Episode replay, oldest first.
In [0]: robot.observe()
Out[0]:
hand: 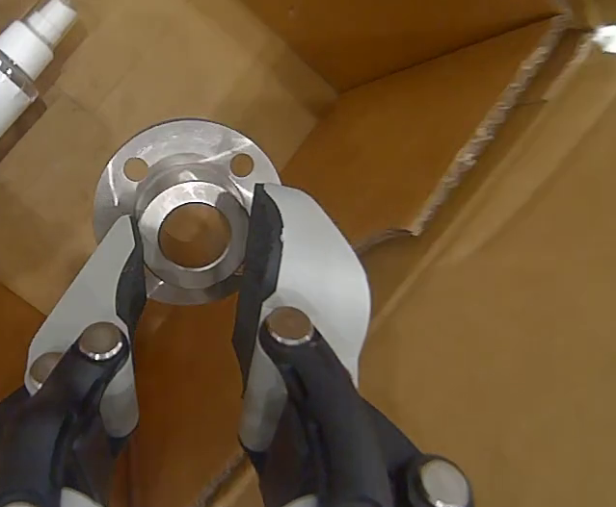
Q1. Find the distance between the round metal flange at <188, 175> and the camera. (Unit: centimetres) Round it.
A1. 11

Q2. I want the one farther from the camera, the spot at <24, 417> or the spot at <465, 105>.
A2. spot at <465, 105>

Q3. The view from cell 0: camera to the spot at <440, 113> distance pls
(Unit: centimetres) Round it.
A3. 19

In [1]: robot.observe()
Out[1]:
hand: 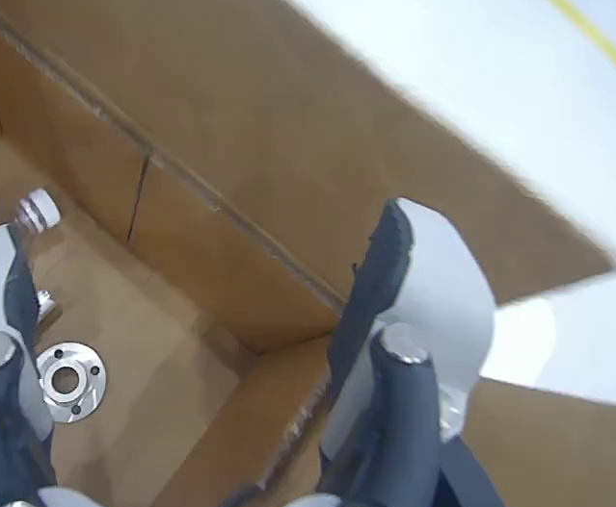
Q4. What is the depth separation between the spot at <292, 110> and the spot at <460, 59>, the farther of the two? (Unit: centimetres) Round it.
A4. 145

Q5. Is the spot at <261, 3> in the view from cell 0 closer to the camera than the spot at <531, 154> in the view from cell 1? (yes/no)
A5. Yes

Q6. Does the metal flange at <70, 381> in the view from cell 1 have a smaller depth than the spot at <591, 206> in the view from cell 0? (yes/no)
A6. No

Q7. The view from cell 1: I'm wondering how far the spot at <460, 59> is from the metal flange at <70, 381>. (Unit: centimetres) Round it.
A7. 163

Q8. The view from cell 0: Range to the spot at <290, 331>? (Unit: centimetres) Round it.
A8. 8

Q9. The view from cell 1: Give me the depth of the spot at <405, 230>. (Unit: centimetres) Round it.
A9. 10

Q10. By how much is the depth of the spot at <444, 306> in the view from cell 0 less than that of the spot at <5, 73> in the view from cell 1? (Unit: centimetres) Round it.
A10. 10

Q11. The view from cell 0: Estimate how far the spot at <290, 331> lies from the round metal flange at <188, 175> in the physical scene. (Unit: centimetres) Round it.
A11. 5

